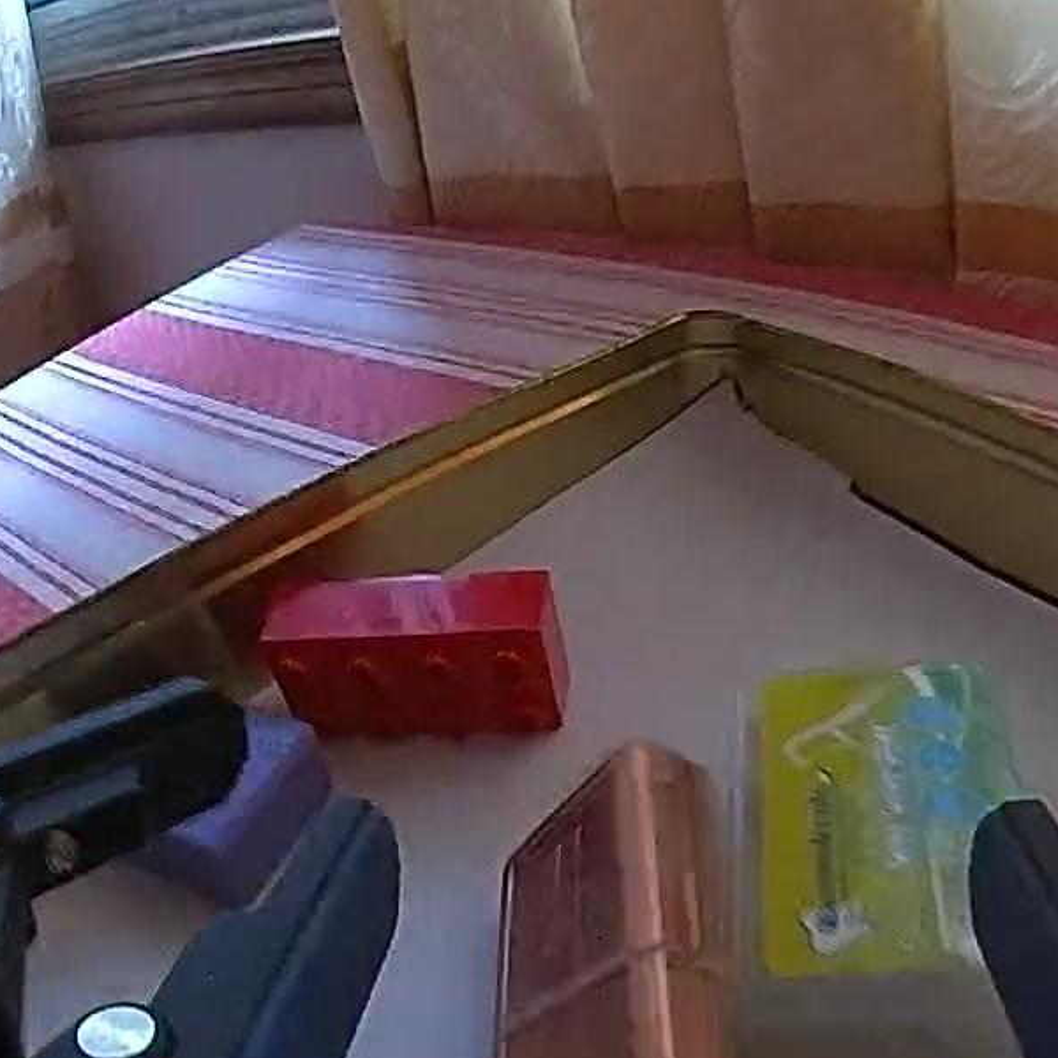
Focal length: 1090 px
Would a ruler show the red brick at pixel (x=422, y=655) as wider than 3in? no
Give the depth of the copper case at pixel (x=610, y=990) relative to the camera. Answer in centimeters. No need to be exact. around 15cm
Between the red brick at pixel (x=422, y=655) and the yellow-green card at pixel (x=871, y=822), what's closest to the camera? the yellow-green card
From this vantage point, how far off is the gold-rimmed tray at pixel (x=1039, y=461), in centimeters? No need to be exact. around 24cm
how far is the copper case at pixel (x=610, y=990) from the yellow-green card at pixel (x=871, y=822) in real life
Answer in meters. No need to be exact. around 0.05m
